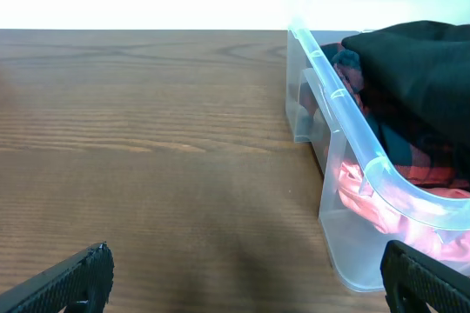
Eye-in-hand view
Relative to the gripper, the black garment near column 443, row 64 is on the right.
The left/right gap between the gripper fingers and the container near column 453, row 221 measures 3.3 inches right.
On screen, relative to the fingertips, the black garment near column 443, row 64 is higher.
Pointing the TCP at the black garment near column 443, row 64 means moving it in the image up.
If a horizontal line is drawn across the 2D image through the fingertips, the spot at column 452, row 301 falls below it.
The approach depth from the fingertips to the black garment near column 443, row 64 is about 4.1 inches.
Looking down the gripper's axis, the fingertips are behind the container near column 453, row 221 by 0.7 inches.
